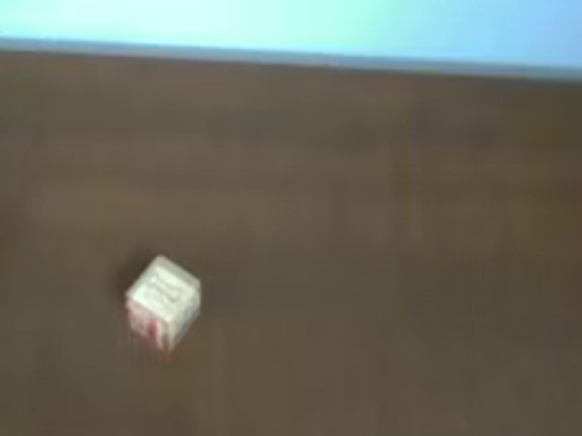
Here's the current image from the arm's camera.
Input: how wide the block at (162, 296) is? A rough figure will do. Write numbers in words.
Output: four centimetres
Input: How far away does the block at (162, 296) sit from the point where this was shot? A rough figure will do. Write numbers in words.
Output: forty-six centimetres
